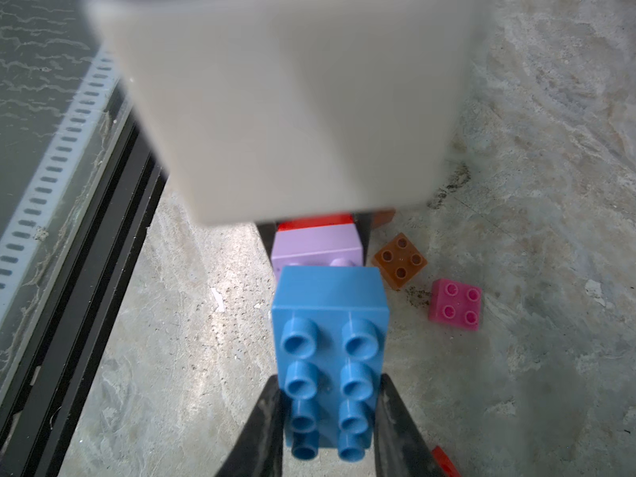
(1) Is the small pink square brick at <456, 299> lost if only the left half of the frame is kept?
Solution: Yes
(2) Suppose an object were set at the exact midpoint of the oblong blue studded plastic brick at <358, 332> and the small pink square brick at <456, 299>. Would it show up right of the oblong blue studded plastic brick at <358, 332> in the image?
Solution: Yes
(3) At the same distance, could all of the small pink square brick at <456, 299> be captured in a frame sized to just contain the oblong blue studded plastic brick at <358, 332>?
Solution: No
